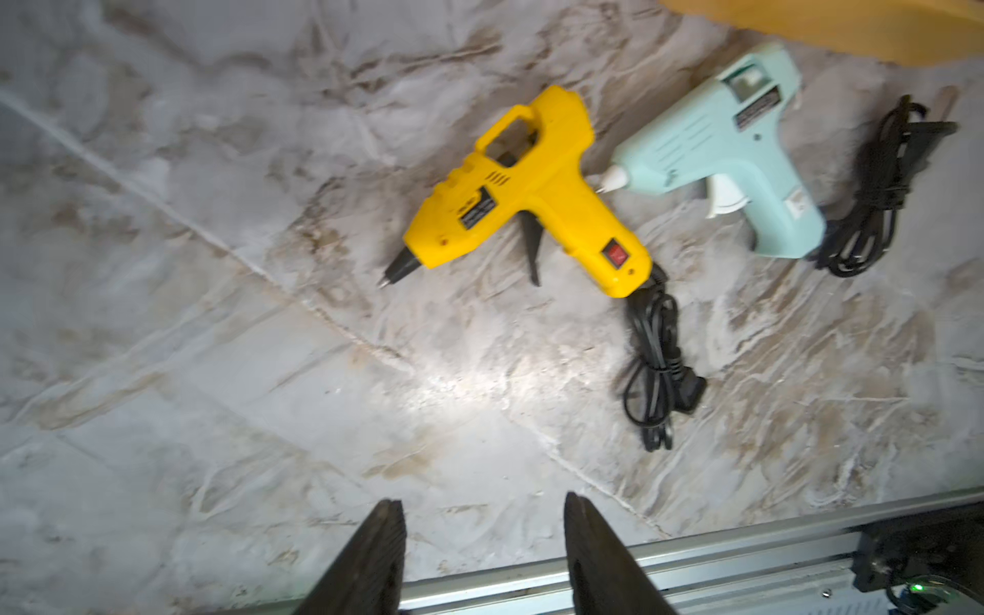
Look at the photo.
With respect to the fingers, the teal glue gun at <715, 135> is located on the right.
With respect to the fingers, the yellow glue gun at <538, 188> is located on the right.
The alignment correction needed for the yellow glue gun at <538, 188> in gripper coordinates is 2.6 cm to the right and 6.5 cm up.
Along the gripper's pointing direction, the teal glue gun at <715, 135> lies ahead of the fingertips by 13.4 cm.
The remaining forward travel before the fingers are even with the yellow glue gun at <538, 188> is 12.1 cm.
